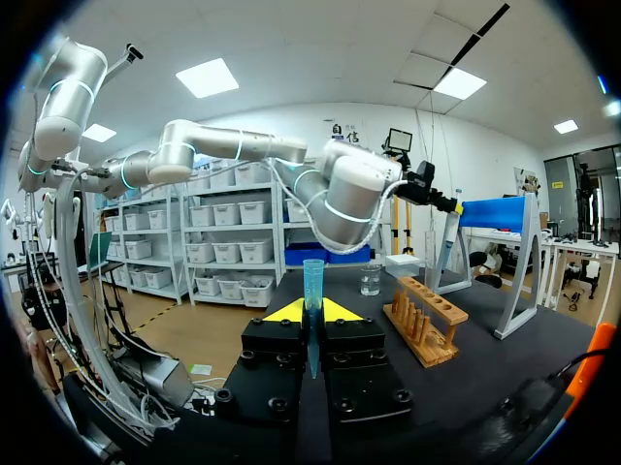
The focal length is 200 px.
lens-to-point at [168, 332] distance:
1.4 metres
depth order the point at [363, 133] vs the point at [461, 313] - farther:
the point at [363, 133]
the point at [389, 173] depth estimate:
0.4 metres
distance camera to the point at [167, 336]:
1.3 metres
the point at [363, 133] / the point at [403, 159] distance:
0.8 metres
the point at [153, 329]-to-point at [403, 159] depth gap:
0.7 metres
